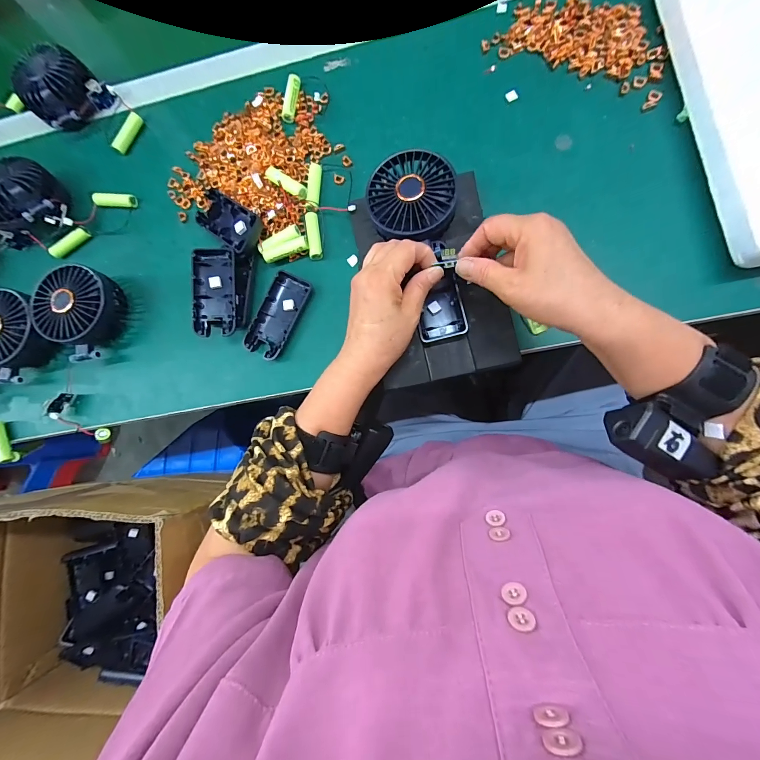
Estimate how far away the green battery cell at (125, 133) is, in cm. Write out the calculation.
Edges: (139, 115), (117, 152)
Physical size ≈ 5.4 cm
Size in pixels = √((139 − 117)² + (152 − 115)²) = 43 px
Focal length ≈ 340 px
Depth = focal length × physical size / size in pixels = 340 × 5.4 / 43 = 42.7 cm
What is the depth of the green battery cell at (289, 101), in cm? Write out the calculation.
Edges: (295, 74), (286, 122)
Physical size ≈ 5.7 cm
Size in pixels = √((295 − 286)² + (122 − 74)²) = 49 px
Depth = focal length × physical size / size in pixels = 340 × 5.7 / 49 = 39.6 cm
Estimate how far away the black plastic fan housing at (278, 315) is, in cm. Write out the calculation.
Edges: (304, 281), (264, 359)
Physical size ≈ 9.6 cm
Size in pixels = √((304 − 264)² + (359 − 281)²) = 88 px
Depth = focal length × physical size / size in pixels = 340 × 9.6 / 88 = 37.1 cm
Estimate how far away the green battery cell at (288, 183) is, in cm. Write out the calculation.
Edges: (266, 169), (306, 196)
Physical size ≈ 5.4 cm
Size in pixels = √((306 − 266)² + (196 − 169)²) = 48 px
Depth = focal length × physical size / size in pixels = 340 × 5.4 / 48 = 38.3 cm
